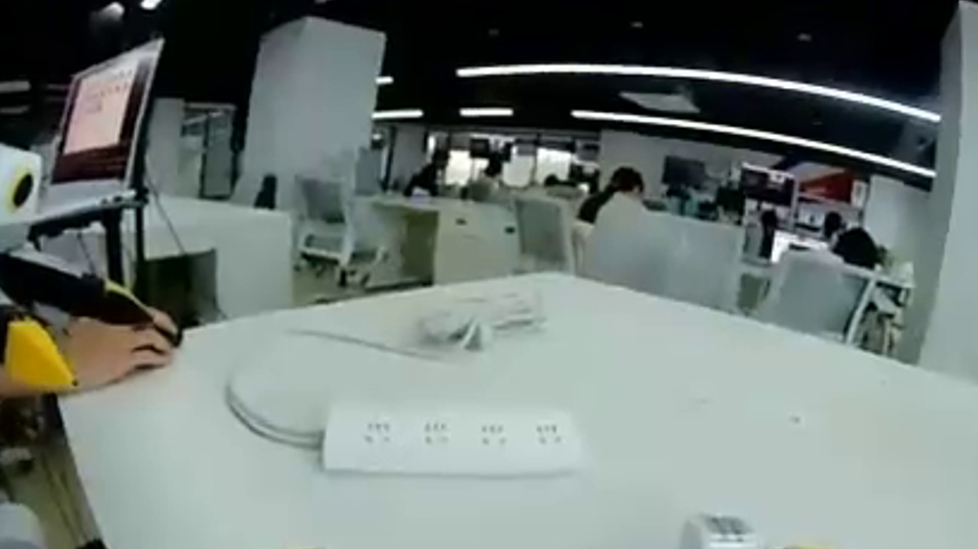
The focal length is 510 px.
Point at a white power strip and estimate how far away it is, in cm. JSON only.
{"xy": [372, 439], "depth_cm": 35.6}
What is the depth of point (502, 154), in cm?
494.5
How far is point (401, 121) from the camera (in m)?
5.084
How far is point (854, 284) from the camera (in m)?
1.830
